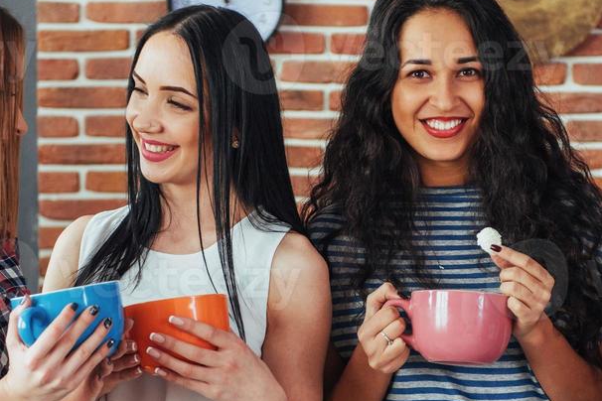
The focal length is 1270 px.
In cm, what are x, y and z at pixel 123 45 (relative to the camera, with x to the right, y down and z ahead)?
(-39, -34, 287)

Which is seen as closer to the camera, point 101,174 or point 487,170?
point 487,170

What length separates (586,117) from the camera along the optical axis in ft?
9.62

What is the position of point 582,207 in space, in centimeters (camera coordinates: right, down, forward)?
(34, 1, 154)

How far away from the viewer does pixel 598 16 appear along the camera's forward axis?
2.89 metres

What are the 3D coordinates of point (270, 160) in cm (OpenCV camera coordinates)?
(-3, -4, 142)

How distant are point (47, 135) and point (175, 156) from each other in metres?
1.55

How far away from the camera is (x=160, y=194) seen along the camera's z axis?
143 cm

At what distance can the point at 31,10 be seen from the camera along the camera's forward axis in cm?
295

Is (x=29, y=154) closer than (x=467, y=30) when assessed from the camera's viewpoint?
No

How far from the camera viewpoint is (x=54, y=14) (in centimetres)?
287

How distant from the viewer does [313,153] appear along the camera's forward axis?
2.93 metres

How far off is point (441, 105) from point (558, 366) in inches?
12.5

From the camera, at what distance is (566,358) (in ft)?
4.60

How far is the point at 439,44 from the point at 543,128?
19 cm

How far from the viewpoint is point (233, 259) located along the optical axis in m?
1.36

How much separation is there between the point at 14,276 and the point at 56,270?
51mm

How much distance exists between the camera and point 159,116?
4.48ft

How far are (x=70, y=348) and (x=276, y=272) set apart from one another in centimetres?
28

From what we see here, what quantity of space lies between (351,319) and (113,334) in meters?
0.36
